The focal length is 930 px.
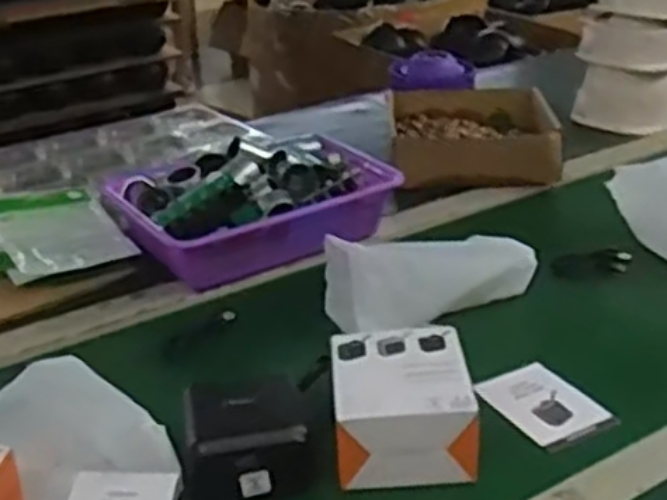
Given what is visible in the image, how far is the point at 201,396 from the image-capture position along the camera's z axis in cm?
70.8

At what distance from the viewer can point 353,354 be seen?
72.0cm

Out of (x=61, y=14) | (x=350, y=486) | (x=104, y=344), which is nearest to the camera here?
(x=350, y=486)

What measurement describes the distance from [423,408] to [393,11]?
195.4 centimetres

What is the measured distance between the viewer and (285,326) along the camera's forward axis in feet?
2.906

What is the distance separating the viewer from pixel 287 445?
2.165 ft

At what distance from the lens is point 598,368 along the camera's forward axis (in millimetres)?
935

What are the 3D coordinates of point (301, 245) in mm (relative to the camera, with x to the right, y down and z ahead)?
(-33, -5, 962)

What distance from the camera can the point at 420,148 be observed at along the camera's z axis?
3.764 ft

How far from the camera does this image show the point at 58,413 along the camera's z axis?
0.686 meters

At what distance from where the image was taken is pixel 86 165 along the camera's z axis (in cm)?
123.9

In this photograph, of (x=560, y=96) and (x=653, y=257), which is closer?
(x=653, y=257)

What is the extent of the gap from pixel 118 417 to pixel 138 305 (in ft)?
0.898

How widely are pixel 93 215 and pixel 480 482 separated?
0.562m

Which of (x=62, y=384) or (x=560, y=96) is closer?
(x=62, y=384)

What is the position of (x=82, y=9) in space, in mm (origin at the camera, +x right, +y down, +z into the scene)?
(-639, -612, 2384)

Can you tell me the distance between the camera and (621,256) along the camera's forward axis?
3.130ft

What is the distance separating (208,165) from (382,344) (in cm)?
37.6

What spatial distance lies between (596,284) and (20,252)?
58.7cm

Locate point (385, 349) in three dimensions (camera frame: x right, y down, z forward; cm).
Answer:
(4.0, 7.6, 71.9)

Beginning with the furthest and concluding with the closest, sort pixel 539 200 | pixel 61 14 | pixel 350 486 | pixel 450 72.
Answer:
pixel 61 14 > pixel 450 72 > pixel 539 200 > pixel 350 486

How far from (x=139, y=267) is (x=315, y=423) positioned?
37.0 centimetres

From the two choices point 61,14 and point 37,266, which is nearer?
point 37,266
